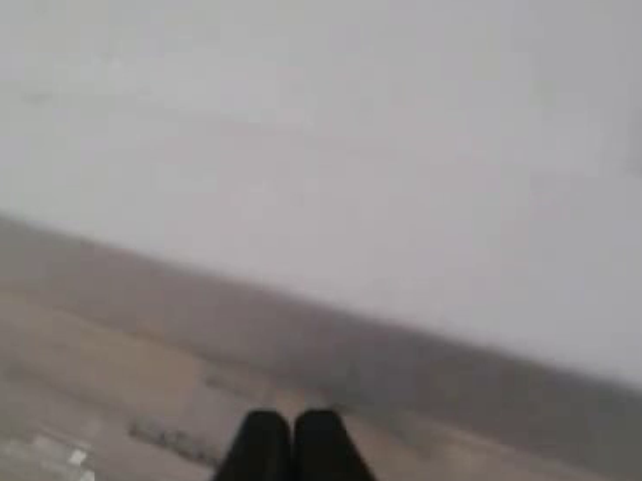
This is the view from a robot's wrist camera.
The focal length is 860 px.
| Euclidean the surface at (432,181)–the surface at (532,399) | 0.022 m |
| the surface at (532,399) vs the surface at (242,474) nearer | the surface at (532,399) |
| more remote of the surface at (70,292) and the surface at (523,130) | the surface at (70,292) |
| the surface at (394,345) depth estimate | 0.076 m |
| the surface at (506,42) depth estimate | 0.095 m |
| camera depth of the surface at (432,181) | 0.081 m |
